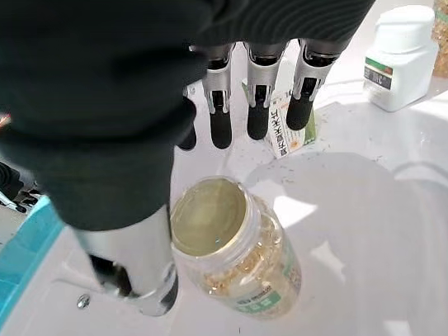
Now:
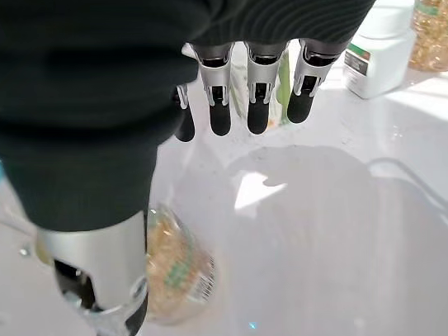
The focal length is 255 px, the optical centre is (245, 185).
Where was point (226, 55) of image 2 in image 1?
on the gripper
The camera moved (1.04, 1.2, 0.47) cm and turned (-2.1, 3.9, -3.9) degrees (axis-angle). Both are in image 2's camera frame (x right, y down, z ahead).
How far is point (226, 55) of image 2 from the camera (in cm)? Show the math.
Match in image 1: it moves with the camera, so can't triangulate
Estimated depth ≈ 11.7 cm
